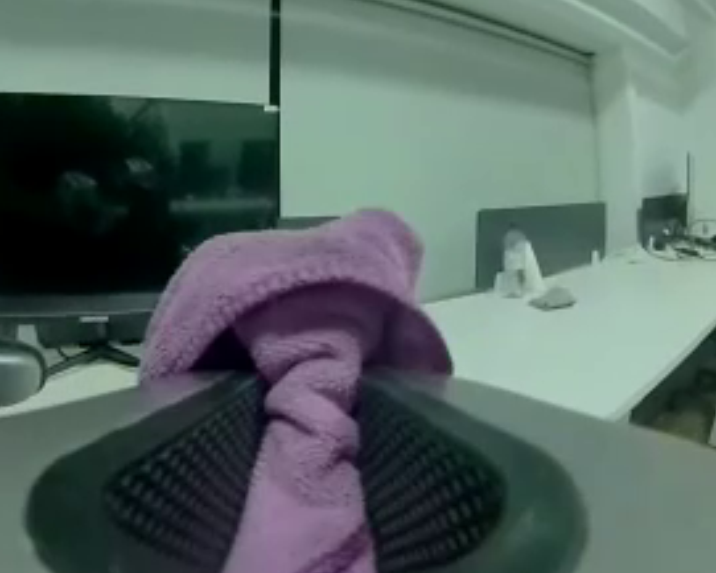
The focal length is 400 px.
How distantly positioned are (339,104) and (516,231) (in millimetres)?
666

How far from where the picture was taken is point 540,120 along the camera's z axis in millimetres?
1639

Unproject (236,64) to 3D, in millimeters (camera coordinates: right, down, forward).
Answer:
(-339, -602, 953)

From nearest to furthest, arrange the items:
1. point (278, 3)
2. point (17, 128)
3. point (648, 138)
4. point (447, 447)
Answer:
1. point (447, 447)
2. point (17, 128)
3. point (278, 3)
4. point (648, 138)

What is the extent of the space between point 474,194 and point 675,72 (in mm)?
2060

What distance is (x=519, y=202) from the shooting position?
5.365ft

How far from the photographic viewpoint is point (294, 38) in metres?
1.01

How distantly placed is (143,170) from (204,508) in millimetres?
590

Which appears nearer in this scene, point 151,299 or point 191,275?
point 191,275

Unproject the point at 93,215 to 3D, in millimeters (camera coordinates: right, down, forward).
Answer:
(-402, -88, 532)

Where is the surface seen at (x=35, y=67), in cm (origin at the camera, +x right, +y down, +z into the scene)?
(-79.9, -48.6, 69.4)

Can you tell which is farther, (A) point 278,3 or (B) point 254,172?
(A) point 278,3

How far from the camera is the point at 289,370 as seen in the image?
0.11 metres

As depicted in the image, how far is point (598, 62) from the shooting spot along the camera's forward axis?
1763 mm

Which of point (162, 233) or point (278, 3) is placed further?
point (278, 3)

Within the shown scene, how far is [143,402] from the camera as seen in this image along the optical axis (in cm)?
8.4

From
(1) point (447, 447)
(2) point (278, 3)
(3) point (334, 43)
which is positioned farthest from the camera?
(3) point (334, 43)

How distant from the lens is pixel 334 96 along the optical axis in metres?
1.12

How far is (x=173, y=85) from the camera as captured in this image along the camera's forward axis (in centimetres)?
88.3

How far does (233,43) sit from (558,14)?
4.629 feet

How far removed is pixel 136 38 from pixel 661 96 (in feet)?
9.07

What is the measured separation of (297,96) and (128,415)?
115.1 centimetres

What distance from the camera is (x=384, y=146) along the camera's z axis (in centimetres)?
125.1
